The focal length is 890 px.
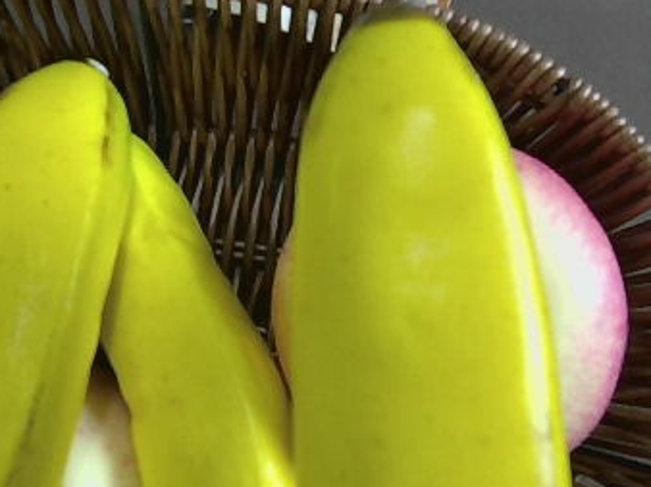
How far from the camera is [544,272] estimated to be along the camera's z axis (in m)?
0.182

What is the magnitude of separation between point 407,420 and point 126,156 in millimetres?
103

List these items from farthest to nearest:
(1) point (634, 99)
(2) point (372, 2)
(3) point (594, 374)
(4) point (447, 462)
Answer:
1. (1) point (634, 99)
2. (2) point (372, 2)
3. (3) point (594, 374)
4. (4) point (447, 462)

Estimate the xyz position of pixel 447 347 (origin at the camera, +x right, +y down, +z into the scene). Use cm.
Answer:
(1.8, 1.5, 12.7)

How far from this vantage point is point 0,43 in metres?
0.240

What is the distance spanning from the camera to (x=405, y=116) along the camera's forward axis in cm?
14.1

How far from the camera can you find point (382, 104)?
0.144 meters

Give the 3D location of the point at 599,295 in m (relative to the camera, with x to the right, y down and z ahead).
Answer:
(0.058, 0.011, 0.186)

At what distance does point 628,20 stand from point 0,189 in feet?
0.586

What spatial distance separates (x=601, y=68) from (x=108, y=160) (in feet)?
0.479

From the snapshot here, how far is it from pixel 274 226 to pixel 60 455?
100 millimetres

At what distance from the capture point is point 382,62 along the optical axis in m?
0.149

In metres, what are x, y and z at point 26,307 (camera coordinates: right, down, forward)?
(-0.056, 0.012, 0.170)

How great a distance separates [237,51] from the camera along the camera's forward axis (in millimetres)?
232

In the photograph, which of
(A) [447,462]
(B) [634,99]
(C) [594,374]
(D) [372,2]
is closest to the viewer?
(A) [447,462]

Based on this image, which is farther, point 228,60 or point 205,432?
point 228,60

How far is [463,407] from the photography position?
0.408ft

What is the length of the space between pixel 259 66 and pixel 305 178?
0.094 meters

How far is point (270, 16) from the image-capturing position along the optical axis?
220mm

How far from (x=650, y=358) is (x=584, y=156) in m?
0.056

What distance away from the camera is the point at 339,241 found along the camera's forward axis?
0.453ft

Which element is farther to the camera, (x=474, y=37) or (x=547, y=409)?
(x=474, y=37)

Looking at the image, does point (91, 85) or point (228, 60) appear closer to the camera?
point (91, 85)
